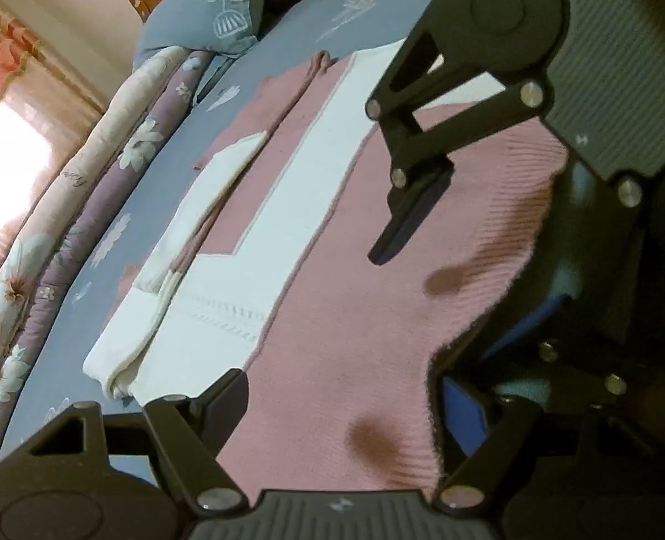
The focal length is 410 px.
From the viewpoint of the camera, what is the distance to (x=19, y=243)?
83.1 centimetres

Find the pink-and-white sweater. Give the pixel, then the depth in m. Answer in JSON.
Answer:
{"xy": [346, 261], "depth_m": 0.251}

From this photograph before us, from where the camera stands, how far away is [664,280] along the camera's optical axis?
8.8 centimetres

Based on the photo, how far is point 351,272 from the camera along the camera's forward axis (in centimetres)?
24.4

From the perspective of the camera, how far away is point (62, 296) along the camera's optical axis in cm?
89.0

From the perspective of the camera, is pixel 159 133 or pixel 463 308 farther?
pixel 159 133

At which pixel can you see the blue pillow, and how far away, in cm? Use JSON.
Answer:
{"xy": [218, 12], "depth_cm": 97.8}

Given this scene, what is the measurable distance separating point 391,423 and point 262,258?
18.0 cm

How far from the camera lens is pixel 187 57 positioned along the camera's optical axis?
1.080 meters

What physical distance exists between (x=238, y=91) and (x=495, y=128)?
0.765 metres

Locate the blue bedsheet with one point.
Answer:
(307, 18)

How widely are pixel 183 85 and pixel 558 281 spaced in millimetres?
1193

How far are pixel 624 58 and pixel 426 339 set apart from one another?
0.143 m

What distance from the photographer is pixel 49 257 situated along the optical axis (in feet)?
2.874

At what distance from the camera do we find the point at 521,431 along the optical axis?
3.15 inches

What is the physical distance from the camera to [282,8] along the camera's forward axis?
3.619ft

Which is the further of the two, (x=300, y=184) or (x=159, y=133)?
(x=159, y=133)

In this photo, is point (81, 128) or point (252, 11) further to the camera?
point (81, 128)

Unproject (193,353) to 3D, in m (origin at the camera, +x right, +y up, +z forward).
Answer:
(-0.109, -0.065, 0.306)

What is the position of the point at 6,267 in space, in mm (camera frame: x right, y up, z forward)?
(-831, 13, 810)
